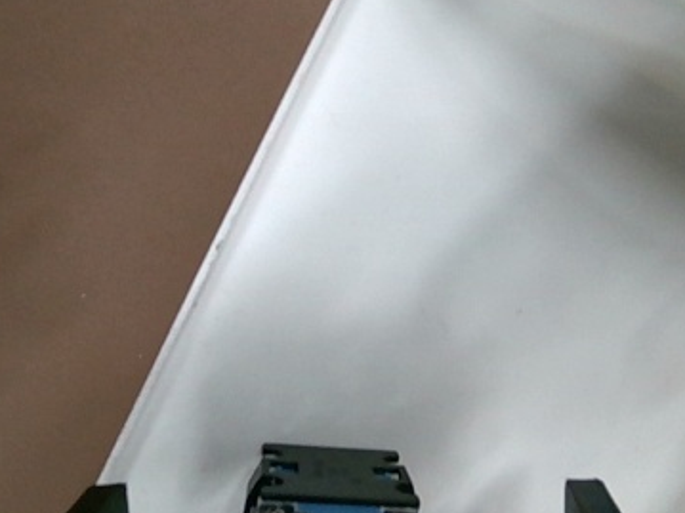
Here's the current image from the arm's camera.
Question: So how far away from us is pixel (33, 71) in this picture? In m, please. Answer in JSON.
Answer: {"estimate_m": 0.353}

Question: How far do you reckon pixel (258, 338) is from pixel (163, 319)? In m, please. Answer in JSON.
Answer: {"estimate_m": 0.222}

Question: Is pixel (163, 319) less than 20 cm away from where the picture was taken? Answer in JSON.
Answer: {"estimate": false}

